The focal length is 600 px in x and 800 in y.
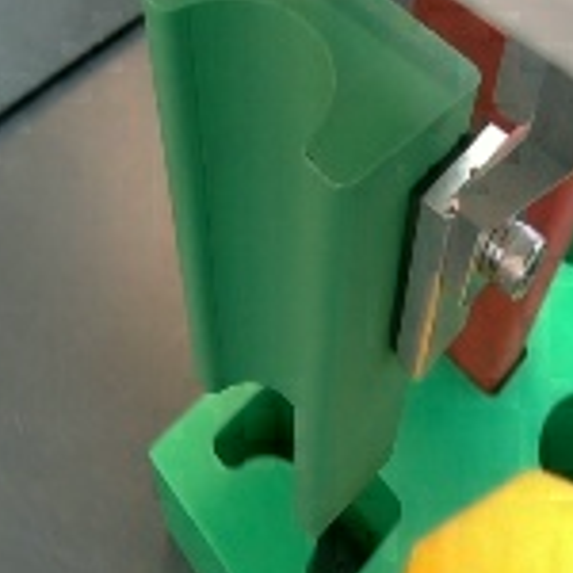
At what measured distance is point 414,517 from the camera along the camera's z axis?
0.199m

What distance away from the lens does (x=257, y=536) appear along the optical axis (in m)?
0.194

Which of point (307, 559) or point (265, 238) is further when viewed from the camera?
point (307, 559)

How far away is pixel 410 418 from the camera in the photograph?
8.57 inches

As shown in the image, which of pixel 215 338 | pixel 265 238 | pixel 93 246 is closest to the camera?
pixel 265 238

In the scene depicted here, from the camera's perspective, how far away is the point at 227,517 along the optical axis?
0.198 m

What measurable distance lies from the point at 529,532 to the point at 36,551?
0.192 metres

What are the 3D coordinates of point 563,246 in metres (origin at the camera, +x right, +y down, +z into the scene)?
(0.089, -0.009, 0.190)

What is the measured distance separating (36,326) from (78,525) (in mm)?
85

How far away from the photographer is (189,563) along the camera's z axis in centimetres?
23.9

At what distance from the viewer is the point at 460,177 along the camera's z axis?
0.112m

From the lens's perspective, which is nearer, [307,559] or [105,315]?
[307,559]

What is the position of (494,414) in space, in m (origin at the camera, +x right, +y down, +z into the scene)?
(0.078, 0.036, 0.220)

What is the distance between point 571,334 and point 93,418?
0.684ft

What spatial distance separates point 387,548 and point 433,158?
0.115 m

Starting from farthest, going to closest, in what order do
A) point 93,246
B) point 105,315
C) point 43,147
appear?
point 43,147, point 93,246, point 105,315

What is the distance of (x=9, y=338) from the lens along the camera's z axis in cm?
29.1

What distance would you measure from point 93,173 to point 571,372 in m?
0.262

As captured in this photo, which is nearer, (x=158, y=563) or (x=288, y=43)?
(x=288, y=43)

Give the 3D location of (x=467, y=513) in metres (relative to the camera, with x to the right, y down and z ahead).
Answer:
(0.046, 0.043, 0.147)

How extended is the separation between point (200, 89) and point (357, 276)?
0.050 meters

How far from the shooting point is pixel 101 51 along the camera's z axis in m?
0.405

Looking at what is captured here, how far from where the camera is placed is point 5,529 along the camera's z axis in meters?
0.244
